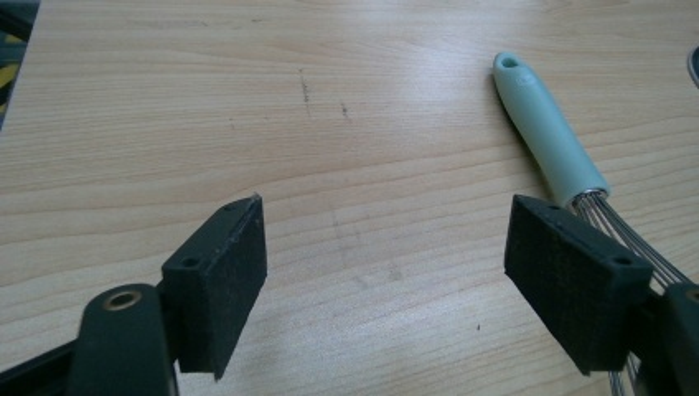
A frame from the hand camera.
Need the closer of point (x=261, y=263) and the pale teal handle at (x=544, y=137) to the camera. point (x=261, y=263)
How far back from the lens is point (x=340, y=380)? approximately 134 millimetres
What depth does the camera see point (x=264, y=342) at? approximately 137 millimetres
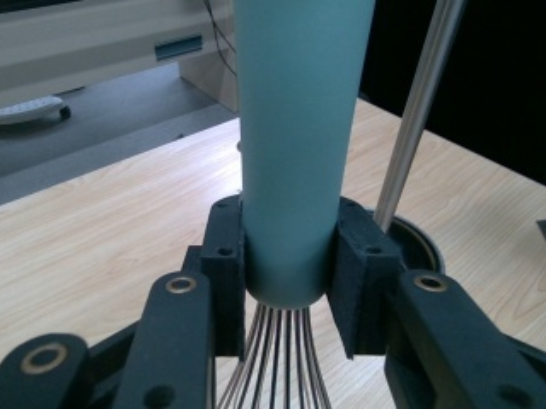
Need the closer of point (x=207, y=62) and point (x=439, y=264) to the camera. point (x=439, y=264)
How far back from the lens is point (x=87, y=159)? approximately 1474 millimetres
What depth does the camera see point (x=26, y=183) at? approximately 1348 millimetres
